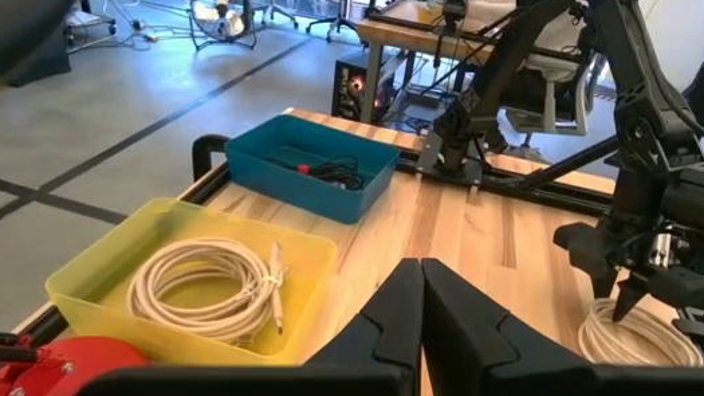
In this picture, how far from the camera is the coil at x=634, y=340? Roughly is fine.
The camera is separated from the coil at x=634, y=340 by 0.5 m.
In this picture, how far from the camera is the spot at x=81, y=73? Roughly is fine.
The camera is separated from the spot at x=81, y=73 by 3.3 m.
In this picture, how far from the camera is the spot at x=306, y=246? Roughly is fine.
The camera is separated from the spot at x=306, y=246 by 0.6 m.
In this picture, how far from the camera is the spot at x=97, y=77? Roughly is fine.
The camera is separated from the spot at x=97, y=77 by 3.3 m.
In this picture, how far from the camera is the spot at x=275, y=167? Roughly is fine.
The camera is separated from the spot at x=275, y=167 by 0.7 m.
In this picture, how far from the camera is the spot at x=244, y=326? Roughly is fine.
The camera is separated from the spot at x=244, y=326 by 0.5 m.
How far is the spot at x=377, y=67 from where the picture was taken? Roughly is fine.
The camera sees the spot at x=377, y=67 at a depth of 2.0 m.
The spot at x=275, y=167 and the spot at x=306, y=246: distance? Roughly is fine.
Measured in 3D, the distance from the spot at x=275, y=167 to the spot at x=306, y=246 is 0.2 m.
